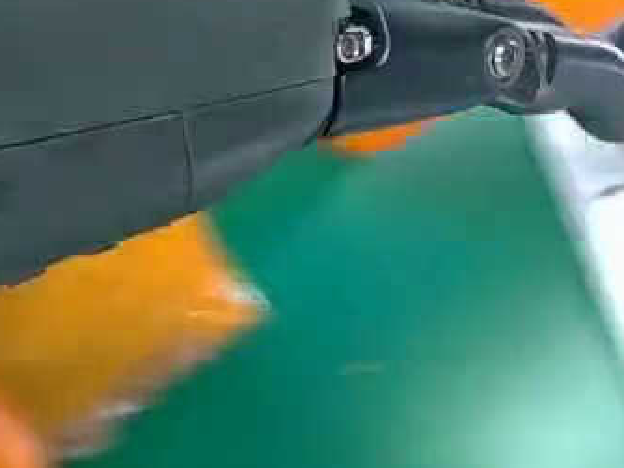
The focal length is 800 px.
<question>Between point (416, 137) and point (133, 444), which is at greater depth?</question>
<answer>Point (416, 137).</answer>
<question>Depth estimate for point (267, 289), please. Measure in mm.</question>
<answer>Depth: 341mm.</answer>
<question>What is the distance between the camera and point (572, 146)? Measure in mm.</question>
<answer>Around 601mm.</answer>
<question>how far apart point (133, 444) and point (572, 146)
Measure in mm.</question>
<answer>Straight line: 441mm.</answer>
